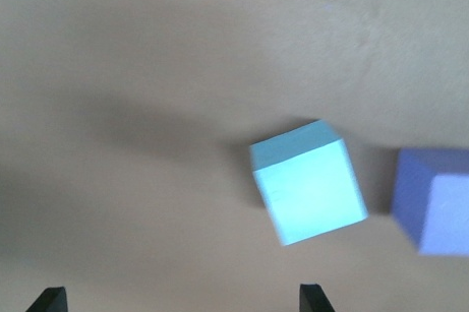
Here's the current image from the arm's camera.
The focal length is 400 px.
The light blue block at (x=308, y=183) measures 2.5 in across.
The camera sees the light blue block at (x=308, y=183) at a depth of 10.5 in.
